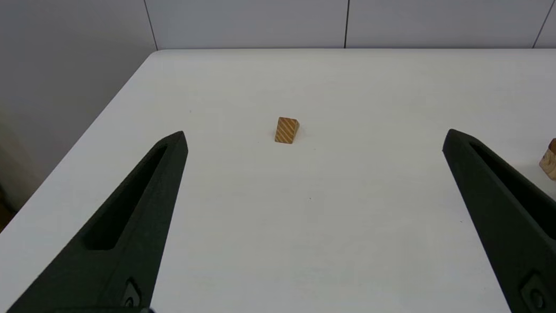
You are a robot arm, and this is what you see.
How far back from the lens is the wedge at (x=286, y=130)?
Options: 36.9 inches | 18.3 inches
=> 18.3 inches
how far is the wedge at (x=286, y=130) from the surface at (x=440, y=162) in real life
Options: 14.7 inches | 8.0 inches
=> 8.0 inches
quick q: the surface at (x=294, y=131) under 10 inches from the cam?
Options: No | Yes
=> No
